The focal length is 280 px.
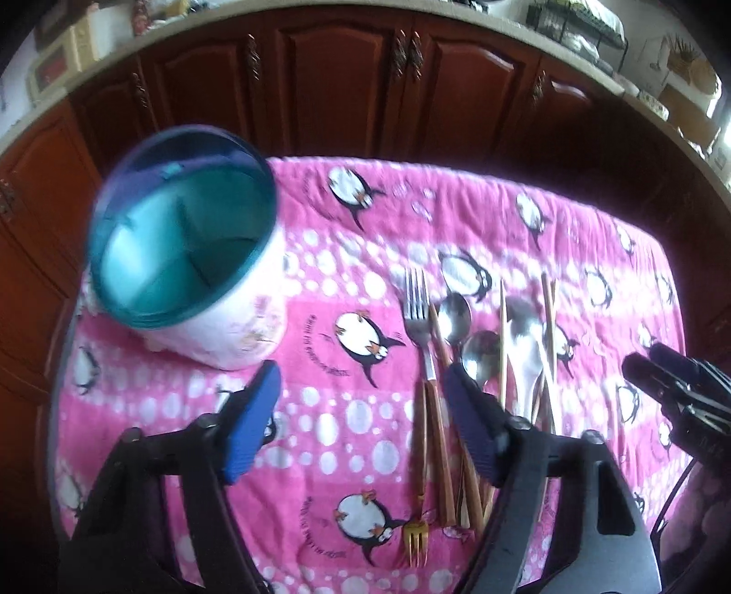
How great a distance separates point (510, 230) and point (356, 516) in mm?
289

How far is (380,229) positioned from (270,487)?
232 millimetres

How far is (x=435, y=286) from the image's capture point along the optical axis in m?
0.248

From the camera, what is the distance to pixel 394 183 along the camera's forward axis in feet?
0.814

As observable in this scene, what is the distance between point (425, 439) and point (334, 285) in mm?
146

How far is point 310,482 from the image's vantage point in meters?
0.161

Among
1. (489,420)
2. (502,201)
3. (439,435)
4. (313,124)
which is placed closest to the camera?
(489,420)

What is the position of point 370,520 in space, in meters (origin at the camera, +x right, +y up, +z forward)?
(0.006, -0.151, 0.148)

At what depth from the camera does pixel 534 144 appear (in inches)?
29.62

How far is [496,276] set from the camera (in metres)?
0.255

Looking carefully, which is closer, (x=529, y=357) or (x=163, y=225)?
(x=163, y=225)

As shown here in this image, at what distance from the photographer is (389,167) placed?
0.251 metres

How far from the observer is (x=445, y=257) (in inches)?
10.07

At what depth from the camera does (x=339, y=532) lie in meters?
0.142

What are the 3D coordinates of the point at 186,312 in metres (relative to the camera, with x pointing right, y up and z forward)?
(-0.074, -0.006, 0.103)

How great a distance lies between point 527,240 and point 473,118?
0.701 meters

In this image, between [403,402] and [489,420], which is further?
[403,402]

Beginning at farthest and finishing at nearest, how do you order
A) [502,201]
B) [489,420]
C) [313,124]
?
[313,124]
[502,201]
[489,420]

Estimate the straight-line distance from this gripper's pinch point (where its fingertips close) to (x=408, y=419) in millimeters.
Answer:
86

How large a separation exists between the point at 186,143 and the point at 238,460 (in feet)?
0.595

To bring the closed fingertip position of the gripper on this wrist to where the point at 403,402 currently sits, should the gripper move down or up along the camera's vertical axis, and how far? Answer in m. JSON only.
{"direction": "down", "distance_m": 0.041}

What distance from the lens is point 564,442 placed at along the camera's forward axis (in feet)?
0.199

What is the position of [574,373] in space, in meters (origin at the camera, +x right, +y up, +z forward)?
(0.208, -0.073, 0.209)

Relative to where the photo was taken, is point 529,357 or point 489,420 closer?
point 489,420

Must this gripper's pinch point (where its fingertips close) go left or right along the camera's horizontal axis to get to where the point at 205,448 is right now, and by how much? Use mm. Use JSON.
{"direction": "left", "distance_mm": 42}

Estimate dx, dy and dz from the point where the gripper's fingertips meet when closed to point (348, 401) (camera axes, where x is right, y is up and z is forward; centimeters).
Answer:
(-0.9, -3.9, 6.3)

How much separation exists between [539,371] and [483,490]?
4.53 inches
